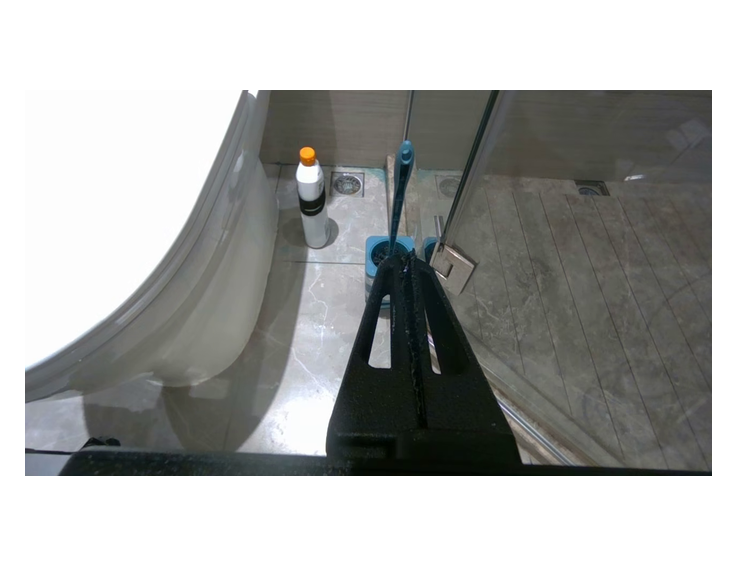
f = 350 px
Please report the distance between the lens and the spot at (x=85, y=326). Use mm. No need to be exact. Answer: 311 millimeters
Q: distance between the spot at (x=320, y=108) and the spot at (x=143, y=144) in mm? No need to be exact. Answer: 484 millimeters
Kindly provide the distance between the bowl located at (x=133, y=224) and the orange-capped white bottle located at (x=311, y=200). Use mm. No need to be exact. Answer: 372 millimeters
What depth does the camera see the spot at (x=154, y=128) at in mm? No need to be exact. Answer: 488 millimeters
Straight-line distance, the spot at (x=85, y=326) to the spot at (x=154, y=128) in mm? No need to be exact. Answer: 318 millimeters
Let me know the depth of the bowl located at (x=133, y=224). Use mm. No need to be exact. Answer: 389 millimeters
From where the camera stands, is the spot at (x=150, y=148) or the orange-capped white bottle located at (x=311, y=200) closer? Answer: The spot at (x=150, y=148)
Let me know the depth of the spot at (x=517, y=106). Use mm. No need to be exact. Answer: 304 millimeters
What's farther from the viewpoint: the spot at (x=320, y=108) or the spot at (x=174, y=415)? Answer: The spot at (x=320, y=108)
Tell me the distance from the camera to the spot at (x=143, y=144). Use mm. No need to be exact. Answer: 469 millimeters
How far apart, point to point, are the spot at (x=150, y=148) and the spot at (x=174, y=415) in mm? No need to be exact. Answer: 482 millimeters
